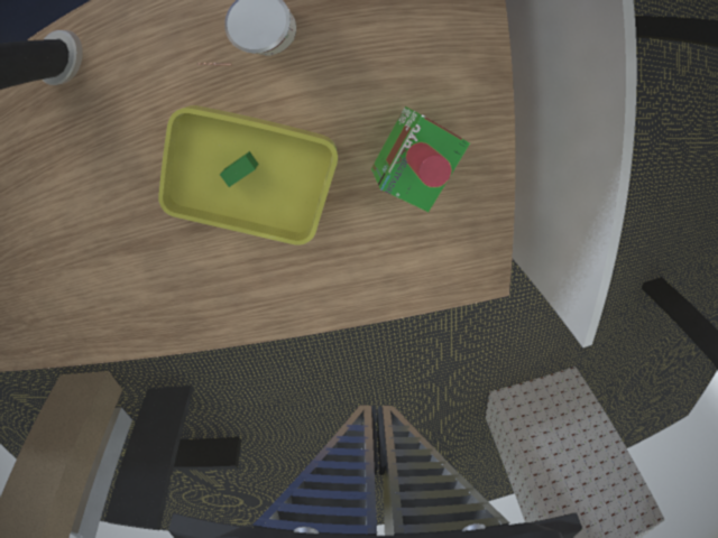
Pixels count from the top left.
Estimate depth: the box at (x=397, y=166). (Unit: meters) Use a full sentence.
The box at (x=397, y=166) sits 0.445 meters from the camera.
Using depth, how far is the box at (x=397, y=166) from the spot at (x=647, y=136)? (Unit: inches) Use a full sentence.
The vector from the box at (x=397, y=166) to the spot at (x=647, y=136) has a length of 75.9 inches.
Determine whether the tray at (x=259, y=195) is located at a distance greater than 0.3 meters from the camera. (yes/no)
Yes.
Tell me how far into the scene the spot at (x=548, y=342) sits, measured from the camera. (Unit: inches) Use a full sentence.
Relative to the camera, the spot at (x=548, y=342) sits at a depth of 85.8 inches.
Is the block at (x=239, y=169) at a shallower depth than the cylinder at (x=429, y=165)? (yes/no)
No.
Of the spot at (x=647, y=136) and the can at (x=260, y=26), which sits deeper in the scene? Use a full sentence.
As for the spot at (x=647, y=136) and the can at (x=260, y=26), the farther away is the spot at (x=647, y=136).
